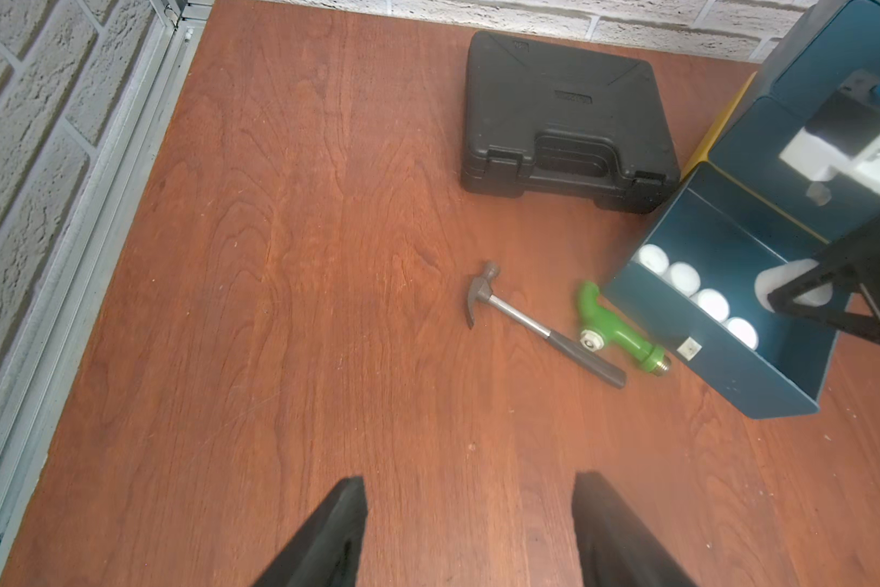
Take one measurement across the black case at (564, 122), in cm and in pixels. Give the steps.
True size ≈ 22.3 cm
Opposite edges: (466, 110), (669, 135)
Apparent size = √((669 − 466)² + (135 − 110)²) = 205 px
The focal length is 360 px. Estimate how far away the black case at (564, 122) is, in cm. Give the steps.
Depth = focal length × true size / apparent size = 360 × 22.3 / 205 = 39.2 cm
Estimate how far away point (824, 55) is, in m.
0.268
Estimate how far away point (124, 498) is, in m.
0.264
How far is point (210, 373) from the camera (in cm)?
30.5
